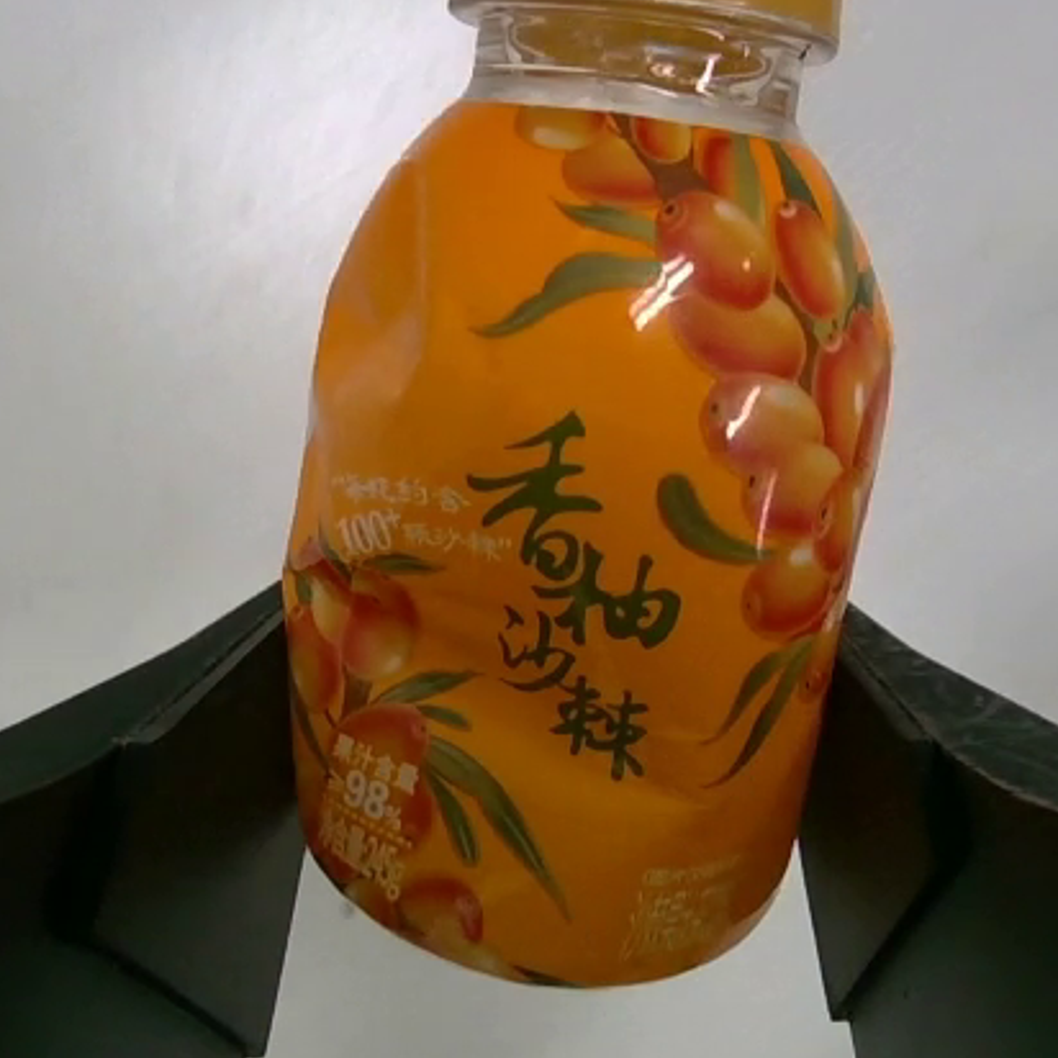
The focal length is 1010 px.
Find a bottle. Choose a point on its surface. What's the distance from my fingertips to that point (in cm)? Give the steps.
Where the fingertips would meet: at (553, 591), depth ≈ 14.9 cm
Bottle: at (604, 350), depth ≈ 8.4 cm
Forward = object depth - fingertip depth = 8.4 - 14.9 = -6.5 cm
Right of the fingertips ≈ 0.7 cm
Down from the fingertips ≈ -2.7 cm
Total distance = √(forward² + right² + down²) = √((-6.5)² + 0.7² + (-2.7)²) = 7.1 cm
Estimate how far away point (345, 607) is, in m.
0.100
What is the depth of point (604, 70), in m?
0.089
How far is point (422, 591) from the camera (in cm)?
9.4
